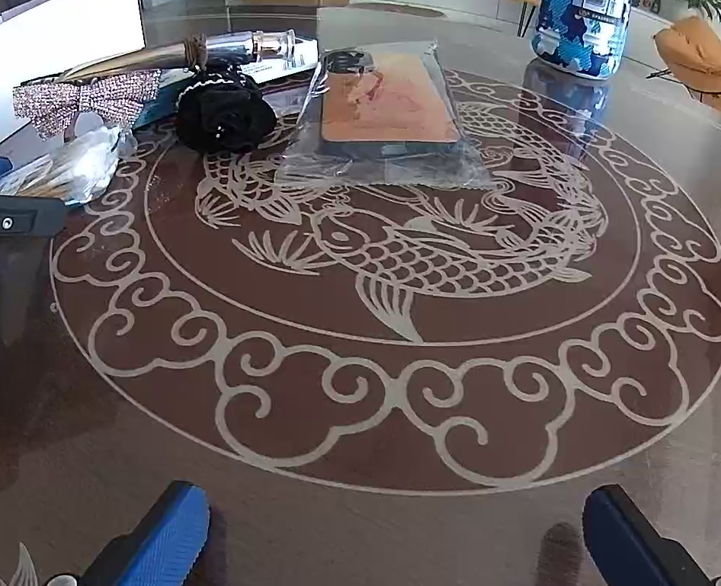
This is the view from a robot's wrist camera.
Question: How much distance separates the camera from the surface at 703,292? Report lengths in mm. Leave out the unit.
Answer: 173

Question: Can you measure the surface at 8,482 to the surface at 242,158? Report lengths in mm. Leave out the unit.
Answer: 185

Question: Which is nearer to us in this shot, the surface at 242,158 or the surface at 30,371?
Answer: surface at 30,371

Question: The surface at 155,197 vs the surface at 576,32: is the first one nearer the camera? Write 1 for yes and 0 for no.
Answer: 1

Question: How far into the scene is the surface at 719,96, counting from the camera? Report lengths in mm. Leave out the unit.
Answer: 1210

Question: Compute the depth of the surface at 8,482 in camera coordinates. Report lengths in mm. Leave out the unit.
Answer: 111

